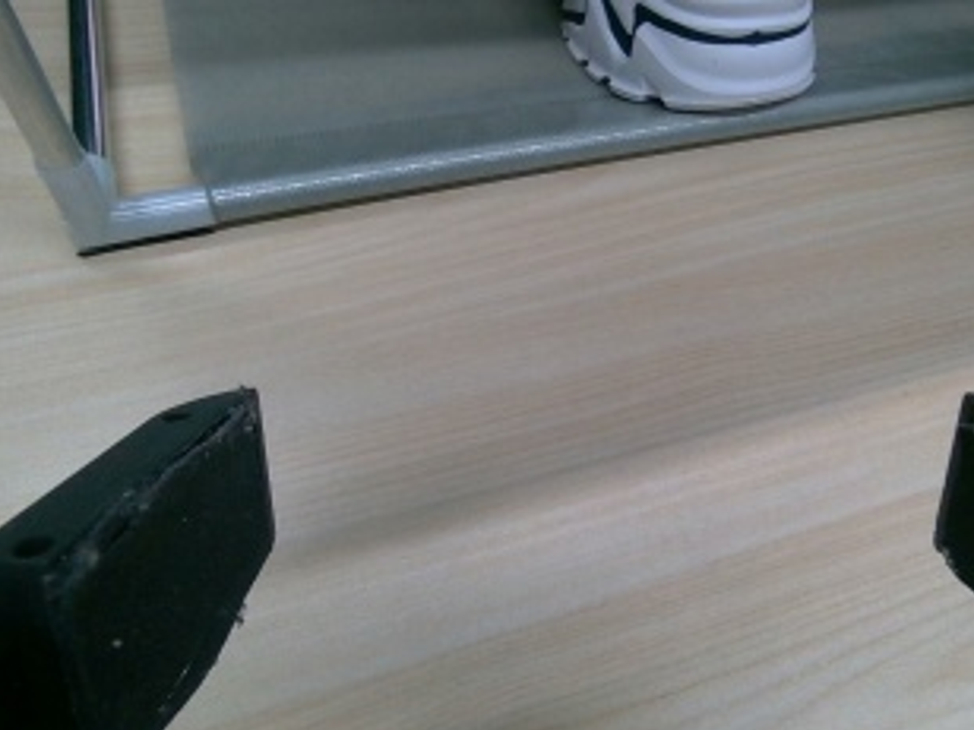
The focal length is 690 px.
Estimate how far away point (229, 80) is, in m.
0.222
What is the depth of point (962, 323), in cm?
21.2
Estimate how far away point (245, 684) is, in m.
0.136
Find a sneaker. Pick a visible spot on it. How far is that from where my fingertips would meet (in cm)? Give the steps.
Where the fingertips would meet: pixel (599, 425), depth ≈ 11.4 cm
Sneaker: pixel (690, 55), depth ≈ 22.2 cm
Ahead = object depth − fingertip depth = 22.2 − 11.4 = 10.8 cm
Right of the fingertips ≈ 3.9 cm
Down from the fingertips ≈ -11.3 cm
Distance = √(ahead² + right² + down²) = √(10.8² + 3.9² + (-11.3)²) = 16.1 cm
